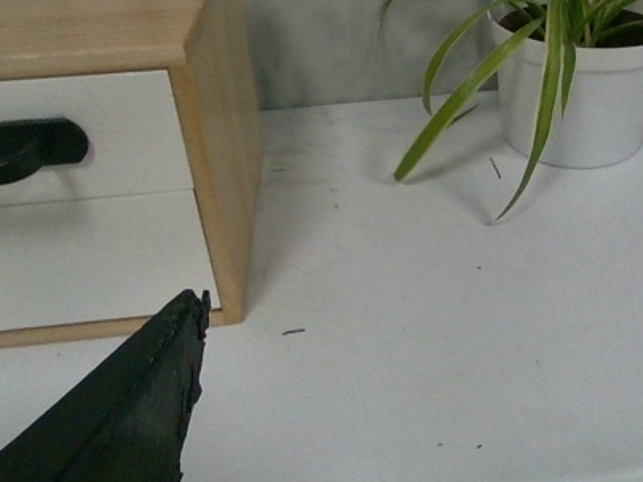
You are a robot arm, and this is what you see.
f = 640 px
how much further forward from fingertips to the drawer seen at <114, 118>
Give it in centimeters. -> 23.8 cm.
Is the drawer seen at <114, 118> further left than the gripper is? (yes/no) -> Yes.
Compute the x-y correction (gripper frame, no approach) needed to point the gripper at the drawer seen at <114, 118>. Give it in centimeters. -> 15.9 cm left, 9.2 cm down.
